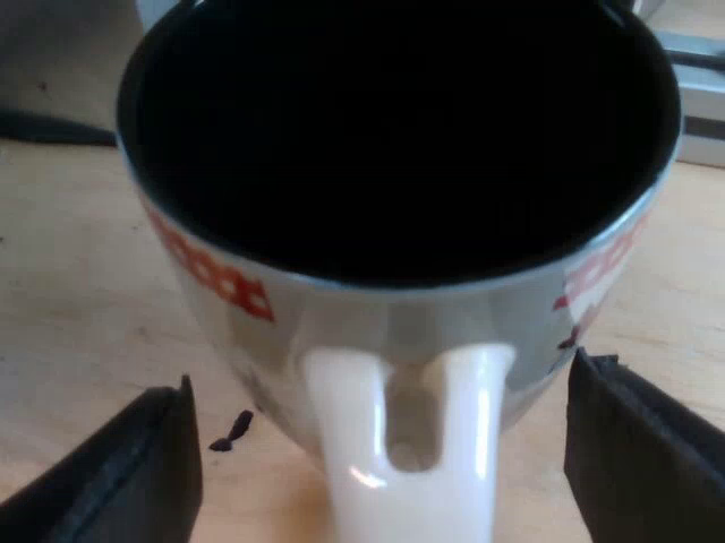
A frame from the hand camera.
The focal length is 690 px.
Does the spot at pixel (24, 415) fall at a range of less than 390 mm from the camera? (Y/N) Y
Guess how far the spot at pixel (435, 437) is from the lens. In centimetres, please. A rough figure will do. 9 cm
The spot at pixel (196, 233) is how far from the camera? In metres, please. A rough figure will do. 0.08 m
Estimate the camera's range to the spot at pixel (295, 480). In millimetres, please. 172 mm
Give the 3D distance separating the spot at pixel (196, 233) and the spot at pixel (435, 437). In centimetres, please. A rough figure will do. 4 cm
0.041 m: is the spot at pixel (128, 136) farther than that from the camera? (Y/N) Y
